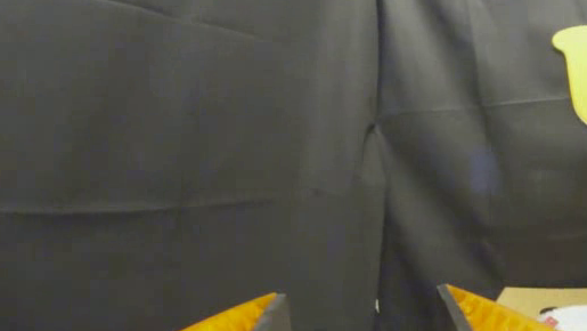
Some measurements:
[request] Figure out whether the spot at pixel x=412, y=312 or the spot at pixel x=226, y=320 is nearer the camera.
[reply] spot at pixel x=226, y=320
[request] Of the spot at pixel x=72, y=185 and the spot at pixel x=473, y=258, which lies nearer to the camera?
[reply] spot at pixel x=72, y=185
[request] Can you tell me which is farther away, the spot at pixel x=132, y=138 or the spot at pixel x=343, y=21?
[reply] spot at pixel x=343, y=21
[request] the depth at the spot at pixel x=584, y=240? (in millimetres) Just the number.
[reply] 754
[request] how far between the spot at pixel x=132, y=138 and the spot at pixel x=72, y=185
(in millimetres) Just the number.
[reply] 163
